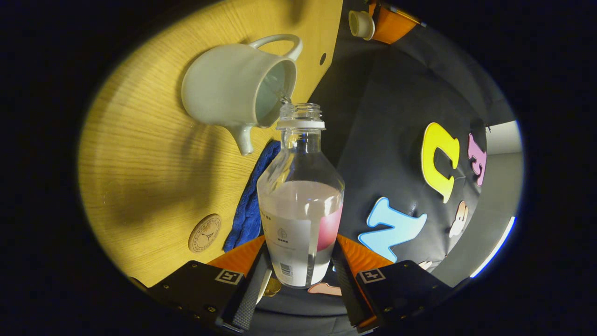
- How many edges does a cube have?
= A cube has twelve edges.
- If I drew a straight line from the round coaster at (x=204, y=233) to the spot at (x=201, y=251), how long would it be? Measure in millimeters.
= 71
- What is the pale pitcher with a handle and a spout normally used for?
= It is normally used for holding and pouring liquids.
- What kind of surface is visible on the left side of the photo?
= It is a light brown surface with a wood grain.
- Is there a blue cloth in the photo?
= Yes, there is.
